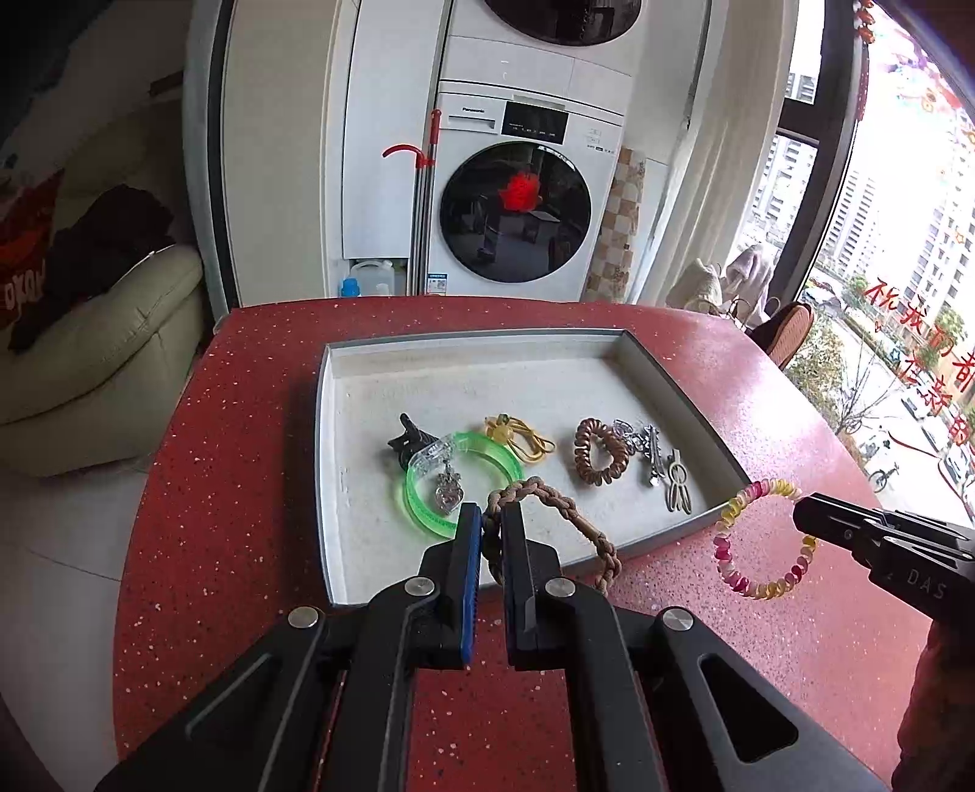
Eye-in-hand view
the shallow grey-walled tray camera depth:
34.2 centimeters
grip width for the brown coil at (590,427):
3.9 centimeters
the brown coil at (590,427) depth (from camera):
27.5 centimeters
